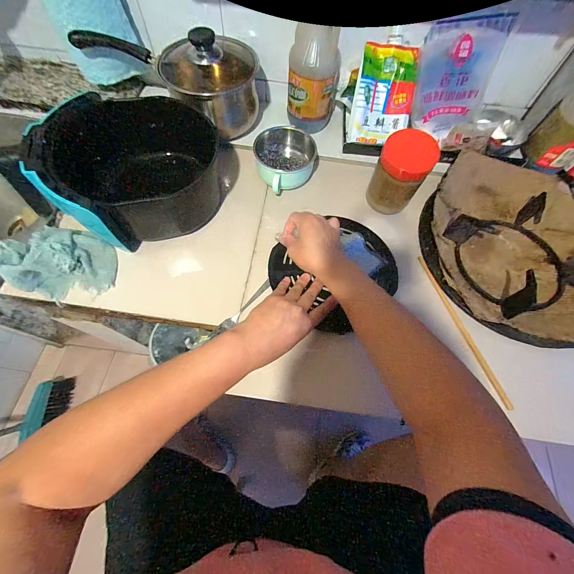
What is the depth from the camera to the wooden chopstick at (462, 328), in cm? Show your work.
Edges: (418, 257), (511, 410)
Physical span parallel to the image plane ≈ 26.9 cm
Apparent span = √((511 − 418)² + (410 − 257)²) = 179 px
Focal length ≈ 270 px
Depth = focal length × physical span / apparent span = 270 × 26.9 / 179 = 40.6 cm
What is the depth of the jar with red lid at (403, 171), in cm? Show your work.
Edges: (424, 132), (371, 208)
Physical span parallel to the image plane ≈ 15.4 cm
Apparent span = √((424 − 371)² + (208 − 132)²) = 93 px
Depth = focal length × physical span / apparent span = 270 × 15.4 / 93 = 44.7 cm
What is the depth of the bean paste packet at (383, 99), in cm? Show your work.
Edges: (393, 44), (374, 144)
Physical span parallel to the image plane ≈ 18.6 cm
Apparent span = √((393 − 374)² + (144 − 44)²) = 102 px
Depth = focal length × physical span / apparent span = 270 × 18.6 / 102 = 49.2 cm
